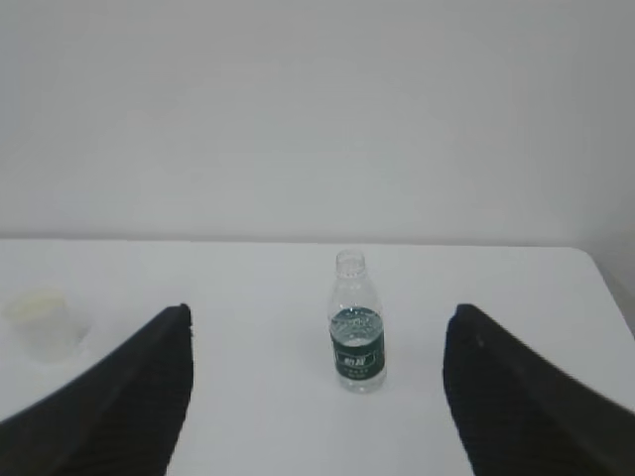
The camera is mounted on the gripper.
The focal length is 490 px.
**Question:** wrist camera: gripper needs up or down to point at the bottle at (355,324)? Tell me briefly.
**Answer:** Down.

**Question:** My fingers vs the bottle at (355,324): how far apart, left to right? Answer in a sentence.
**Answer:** My estimate is 47 mm to the right.

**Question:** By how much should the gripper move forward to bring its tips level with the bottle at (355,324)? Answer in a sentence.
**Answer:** It's 313 mm.

